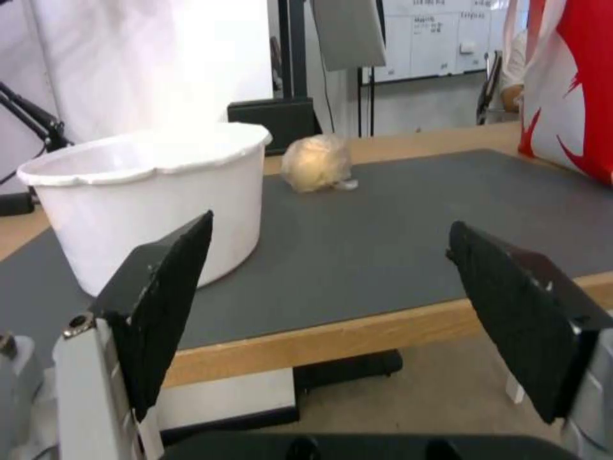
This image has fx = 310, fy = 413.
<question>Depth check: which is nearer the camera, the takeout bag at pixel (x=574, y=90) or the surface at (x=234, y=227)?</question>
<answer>the surface at (x=234, y=227)</answer>
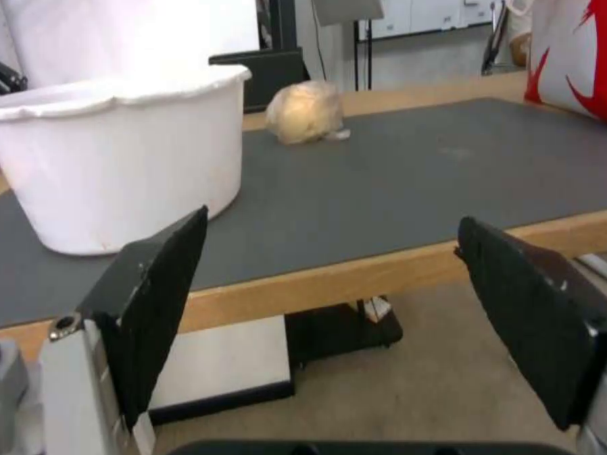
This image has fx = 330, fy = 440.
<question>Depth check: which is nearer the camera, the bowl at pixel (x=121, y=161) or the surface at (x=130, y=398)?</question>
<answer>the surface at (x=130, y=398)</answer>
